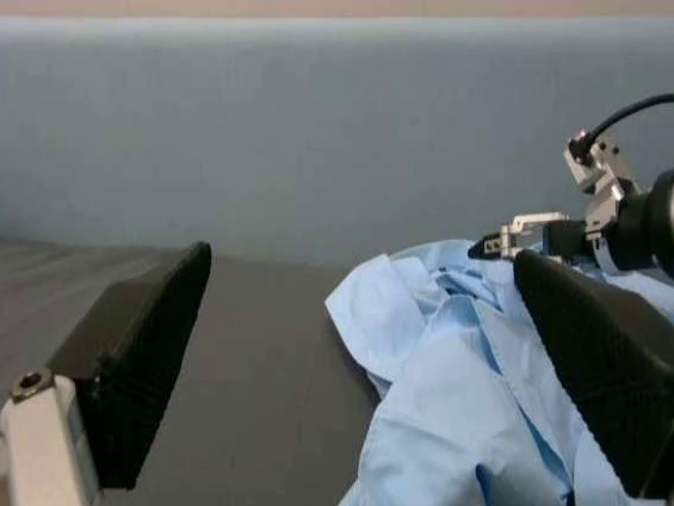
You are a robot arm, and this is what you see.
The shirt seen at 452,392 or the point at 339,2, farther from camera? point at 339,2
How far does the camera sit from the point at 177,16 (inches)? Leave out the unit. 33.2
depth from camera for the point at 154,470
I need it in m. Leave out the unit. 0.320
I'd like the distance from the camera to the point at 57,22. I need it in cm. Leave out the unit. 77.8
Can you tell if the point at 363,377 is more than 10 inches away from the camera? Yep
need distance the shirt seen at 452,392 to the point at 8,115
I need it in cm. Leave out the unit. 97.6
